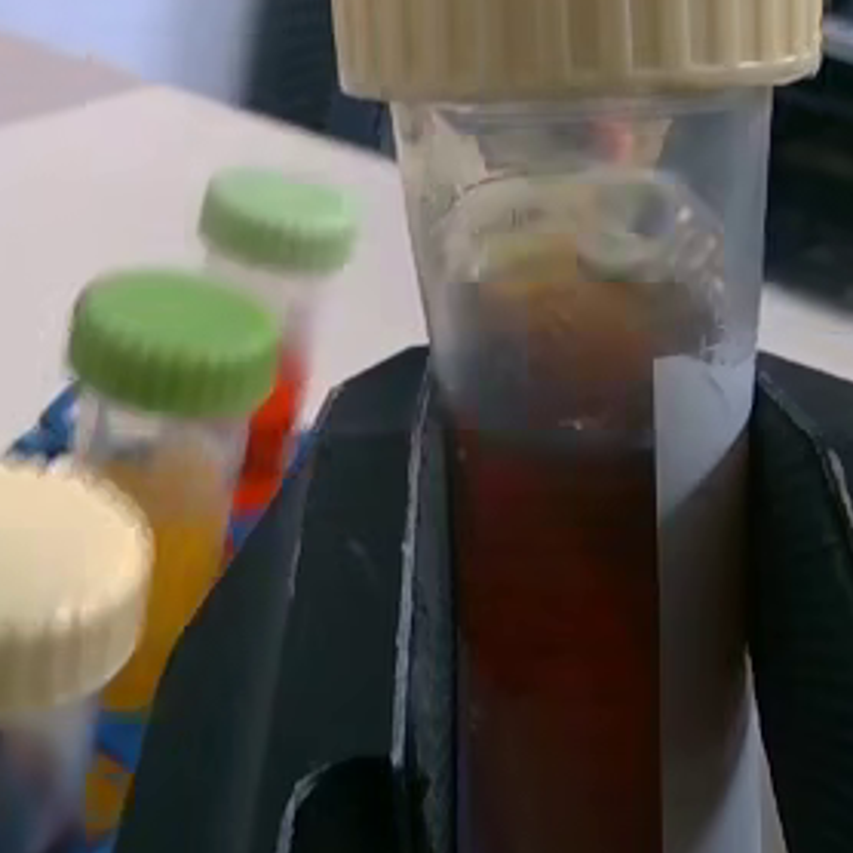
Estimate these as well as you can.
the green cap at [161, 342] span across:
3cm
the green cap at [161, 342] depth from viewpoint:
20cm
